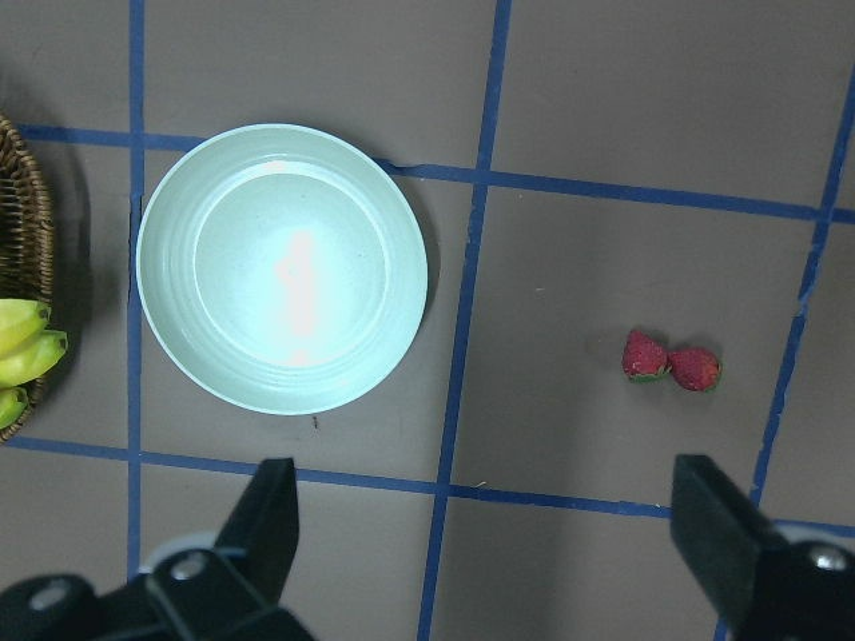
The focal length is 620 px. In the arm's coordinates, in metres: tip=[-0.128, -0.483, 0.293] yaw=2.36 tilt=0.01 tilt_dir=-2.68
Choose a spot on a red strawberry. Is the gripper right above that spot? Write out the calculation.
Red strawberry: at (645, 357)
Going straight down, the gripper lands at: (462, 291)
Gap right in the image: about 0.125 m
Gap up in the image: about -0.045 m
Image right, in the arm's axes = (cos(yaw), sin(yaw)) = (cos(2.36), sin(2.36)) = (-0.710, 0.704)
Image up, in the arm's axes = (-sin(yaw), cos(yaw)) = (-0.704, -0.710)
Move = gap right * image right + gap up * image up = 0.125 * (-0.710, 0.704) + (-0.045) * (-0.704, -0.710) = (-0.057, 0.120) m
Goal = tip + move = (-0.128, -0.483) + (-0.057, 0.120) = (-0.185, -0.363) m
Distance to move = sqrt((-0.057)^2 + 0.120^2) = 0.133 m
Lined up (within 0.02 m)? 0.133 >= 0.02, so no
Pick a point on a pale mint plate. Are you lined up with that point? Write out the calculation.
Pale mint plate: at (283, 266)
Going straight down, the gripper lands at: (462, 291)
Gap right in the image: about -0.126 m
Gap up in the image: about 0.022 m
Image right, in the arm's axes = (cos(yaw), sin(yaw)) = (cos(2.36), sin(2.36)) = (-0.710, 0.704)
Image up, in the arm's axes = (-sin(yaw), cos(yaw)) = (-0.704, -0.710)
Move = gap right * image right + gap up * image up = -0.126 * (-0.710, 0.704) + 0.022 * (-0.704, -0.710) = (0.074, -0.104) m
Goal = tip + move = (-0.128, -0.483) + (0.074, -0.104) = (-0.054, -0.587) m
Distance to move = sqrt(0.074^2 + (-0.104)^2) = 0.128 m
Lined up (within 0.02 m)? 0.128 >= 0.02, so no
